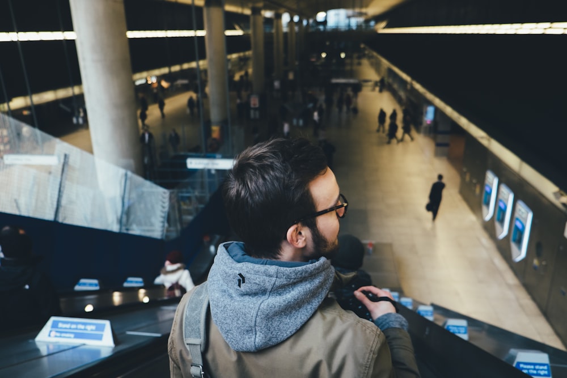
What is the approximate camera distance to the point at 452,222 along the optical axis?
12.1m

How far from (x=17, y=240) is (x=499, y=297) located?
836cm

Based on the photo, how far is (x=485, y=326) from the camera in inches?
203

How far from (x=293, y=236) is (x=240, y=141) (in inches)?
532

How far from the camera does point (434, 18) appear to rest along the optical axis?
16828 millimetres

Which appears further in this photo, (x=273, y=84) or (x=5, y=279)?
(x=273, y=84)

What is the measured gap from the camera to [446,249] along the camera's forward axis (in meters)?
10.5

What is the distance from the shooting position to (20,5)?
667 inches

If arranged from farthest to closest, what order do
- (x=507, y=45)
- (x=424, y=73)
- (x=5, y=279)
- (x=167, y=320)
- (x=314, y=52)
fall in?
(x=314, y=52)
(x=424, y=73)
(x=507, y=45)
(x=167, y=320)
(x=5, y=279)

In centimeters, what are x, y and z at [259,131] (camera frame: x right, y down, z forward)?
(-121, -288, 2266)

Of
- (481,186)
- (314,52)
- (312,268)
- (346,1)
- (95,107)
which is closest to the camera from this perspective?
(312,268)

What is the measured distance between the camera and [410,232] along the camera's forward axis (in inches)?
452

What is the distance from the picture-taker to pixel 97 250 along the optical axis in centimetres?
721

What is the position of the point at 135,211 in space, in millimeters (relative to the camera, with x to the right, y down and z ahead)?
(-2768, 423, 8406)

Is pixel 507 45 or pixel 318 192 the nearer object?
pixel 318 192

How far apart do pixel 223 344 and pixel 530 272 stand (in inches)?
354

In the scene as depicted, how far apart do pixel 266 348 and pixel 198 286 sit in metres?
0.35

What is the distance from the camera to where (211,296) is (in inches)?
51.2

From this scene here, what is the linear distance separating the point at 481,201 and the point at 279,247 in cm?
1179

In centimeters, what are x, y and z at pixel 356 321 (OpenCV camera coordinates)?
(19, 34, 115)

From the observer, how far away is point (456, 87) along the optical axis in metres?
10.8

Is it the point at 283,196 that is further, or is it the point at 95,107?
the point at 95,107

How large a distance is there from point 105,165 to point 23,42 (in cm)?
1245
